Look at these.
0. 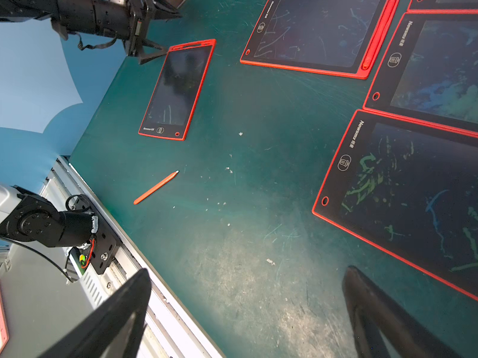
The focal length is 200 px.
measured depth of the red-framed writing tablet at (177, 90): 44.7 cm.
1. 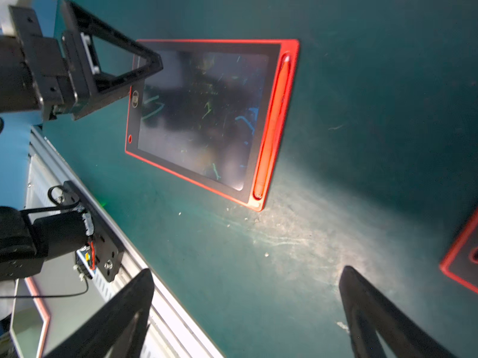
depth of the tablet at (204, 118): 22.0 cm.
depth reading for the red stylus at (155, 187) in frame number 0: 40.2 cm.
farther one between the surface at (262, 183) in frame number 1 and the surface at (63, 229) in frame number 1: The surface at (63, 229) in frame number 1.
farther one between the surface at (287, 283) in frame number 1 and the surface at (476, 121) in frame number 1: The surface at (287, 283) in frame number 1.
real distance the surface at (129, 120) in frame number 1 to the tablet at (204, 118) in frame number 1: 13.8 cm.
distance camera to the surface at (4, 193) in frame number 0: 30.7 cm.
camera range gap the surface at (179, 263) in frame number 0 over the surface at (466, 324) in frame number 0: 15.1 cm.
